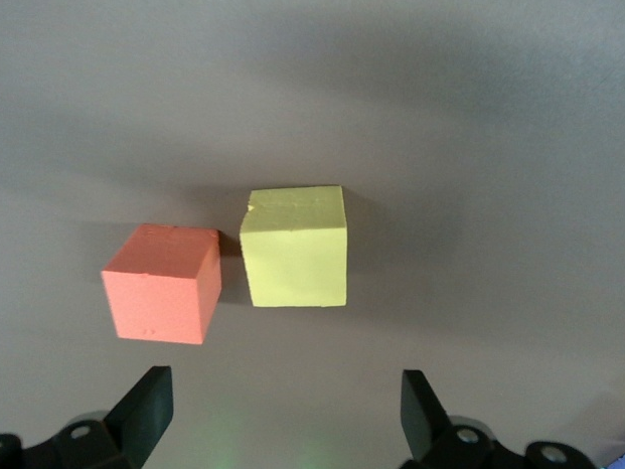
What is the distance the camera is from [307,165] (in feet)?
0.875

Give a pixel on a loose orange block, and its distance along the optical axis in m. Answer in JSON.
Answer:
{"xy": [163, 283], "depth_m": 0.245}

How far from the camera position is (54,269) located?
316 millimetres

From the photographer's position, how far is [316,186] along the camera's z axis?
0.900 ft

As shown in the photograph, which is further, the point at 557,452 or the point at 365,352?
the point at 365,352

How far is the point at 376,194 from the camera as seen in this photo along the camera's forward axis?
0.911 feet

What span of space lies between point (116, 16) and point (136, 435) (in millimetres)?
220

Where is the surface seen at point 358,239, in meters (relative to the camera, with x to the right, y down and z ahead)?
(0.035, 0.004, 0.297)

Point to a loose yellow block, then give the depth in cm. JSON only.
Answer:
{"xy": [294, 247], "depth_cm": 23.1}

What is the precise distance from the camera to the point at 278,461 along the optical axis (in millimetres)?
466

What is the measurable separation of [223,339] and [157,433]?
0.224 m

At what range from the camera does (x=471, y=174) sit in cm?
26.9

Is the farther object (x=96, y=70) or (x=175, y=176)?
(x=175, y=176)

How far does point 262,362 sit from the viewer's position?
1.222ft

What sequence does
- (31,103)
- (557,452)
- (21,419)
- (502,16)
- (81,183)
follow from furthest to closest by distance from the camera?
(21,419) > (81,183) > (31,103) > (502,16) > (557,452)

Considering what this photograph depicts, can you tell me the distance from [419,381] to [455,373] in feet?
0.902

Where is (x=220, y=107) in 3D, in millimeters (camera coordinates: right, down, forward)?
(-58, -80, 247)

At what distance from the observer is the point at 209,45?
0.229m

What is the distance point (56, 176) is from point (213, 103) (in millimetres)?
128
